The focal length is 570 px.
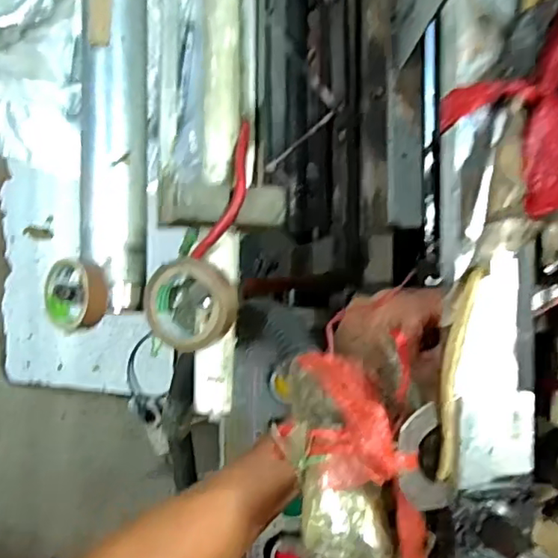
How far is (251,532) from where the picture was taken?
12.35 inches

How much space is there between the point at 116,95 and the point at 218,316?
14.0 cm

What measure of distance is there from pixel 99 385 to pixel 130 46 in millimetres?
1120

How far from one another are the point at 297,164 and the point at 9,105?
986 millimetres

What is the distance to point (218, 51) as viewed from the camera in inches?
11.94

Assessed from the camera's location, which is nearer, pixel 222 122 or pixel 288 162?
pixel 222 122

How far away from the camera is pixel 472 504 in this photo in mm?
238

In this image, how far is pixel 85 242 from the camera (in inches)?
12.13

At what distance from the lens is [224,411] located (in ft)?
0.97

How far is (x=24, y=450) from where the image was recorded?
4.484 ft

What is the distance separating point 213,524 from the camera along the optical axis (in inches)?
12.09

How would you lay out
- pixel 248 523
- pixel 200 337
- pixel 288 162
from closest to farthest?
pixel 200 337 < pixel 248 523 < pixel 288 162

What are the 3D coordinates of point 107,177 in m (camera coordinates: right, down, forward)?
(-0.094, -0.055, 0.305)

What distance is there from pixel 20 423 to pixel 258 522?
1243 mm

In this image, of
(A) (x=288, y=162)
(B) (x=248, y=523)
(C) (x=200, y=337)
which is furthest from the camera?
(A) (x=288, y=162)

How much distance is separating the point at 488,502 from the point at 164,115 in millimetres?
247

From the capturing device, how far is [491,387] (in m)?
0.24

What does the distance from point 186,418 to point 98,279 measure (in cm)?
21.9

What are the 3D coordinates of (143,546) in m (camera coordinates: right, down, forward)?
(-0.076, 0.149, 0.306)

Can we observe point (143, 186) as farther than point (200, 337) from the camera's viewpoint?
Yes

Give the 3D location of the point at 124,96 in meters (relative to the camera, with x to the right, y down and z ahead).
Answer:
(-0.086, -0.101, 0.312)

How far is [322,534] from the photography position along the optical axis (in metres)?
0.24
